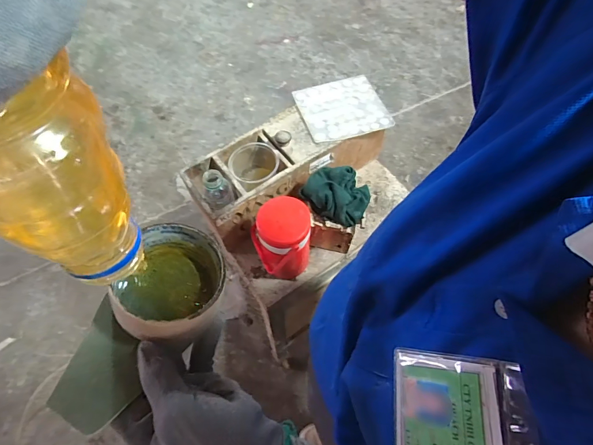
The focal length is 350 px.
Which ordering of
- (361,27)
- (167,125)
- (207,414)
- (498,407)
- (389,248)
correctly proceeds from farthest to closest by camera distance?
(361,27) → (167,125) → (389,248) → (207,414) → (498,407)

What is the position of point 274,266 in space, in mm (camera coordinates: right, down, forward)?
(-47, 93, 739)

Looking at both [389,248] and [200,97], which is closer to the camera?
[389,248]

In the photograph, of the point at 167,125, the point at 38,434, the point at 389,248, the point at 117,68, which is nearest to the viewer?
the point at 389,248

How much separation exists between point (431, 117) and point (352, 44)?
2.386 ft

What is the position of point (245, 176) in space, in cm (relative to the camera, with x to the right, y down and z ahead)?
(-12.9, -11.7, 88.3)

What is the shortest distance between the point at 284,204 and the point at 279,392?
0.849 m

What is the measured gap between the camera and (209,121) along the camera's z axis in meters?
1.816

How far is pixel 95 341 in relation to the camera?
0.256m

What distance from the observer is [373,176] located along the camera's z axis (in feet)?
3.173

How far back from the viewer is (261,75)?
2.010 meters

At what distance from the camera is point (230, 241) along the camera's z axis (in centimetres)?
83.0

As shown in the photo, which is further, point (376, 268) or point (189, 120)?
point (189, 120)

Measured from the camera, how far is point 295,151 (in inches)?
31.65

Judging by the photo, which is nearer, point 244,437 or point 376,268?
point 244,437

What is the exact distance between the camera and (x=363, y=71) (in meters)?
2.082

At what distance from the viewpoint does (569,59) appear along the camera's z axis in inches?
8.08

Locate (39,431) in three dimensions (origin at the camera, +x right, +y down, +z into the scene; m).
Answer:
(-0.871, 0.708, 1.190)

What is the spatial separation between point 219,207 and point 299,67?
1587 millimetres

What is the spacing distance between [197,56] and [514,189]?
2279mm

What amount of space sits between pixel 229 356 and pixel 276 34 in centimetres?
190.1

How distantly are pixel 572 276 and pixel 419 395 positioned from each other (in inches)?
4.50

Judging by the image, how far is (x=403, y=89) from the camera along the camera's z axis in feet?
6.556
